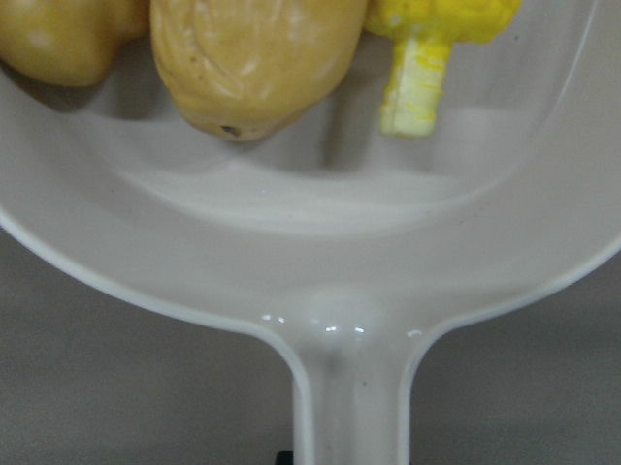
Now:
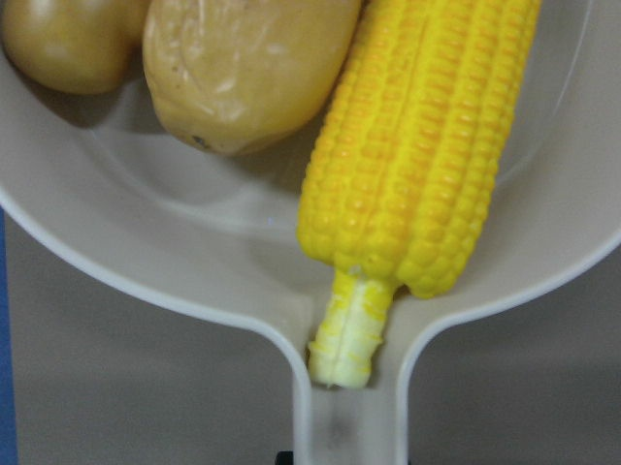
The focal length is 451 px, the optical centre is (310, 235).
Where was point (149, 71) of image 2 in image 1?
moved
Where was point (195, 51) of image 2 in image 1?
moved
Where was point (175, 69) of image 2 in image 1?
moved
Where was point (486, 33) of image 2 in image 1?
out of view
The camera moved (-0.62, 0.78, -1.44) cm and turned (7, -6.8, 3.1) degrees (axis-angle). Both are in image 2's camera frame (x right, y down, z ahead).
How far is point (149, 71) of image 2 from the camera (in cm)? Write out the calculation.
Match in image 1: it moved, so can't triangulate
Depth by eye ≈ 13.1 cm
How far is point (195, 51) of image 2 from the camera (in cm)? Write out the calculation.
Match in image 1: it moved, so can't triangulate
Depth by eye ≈ 12.6 cm
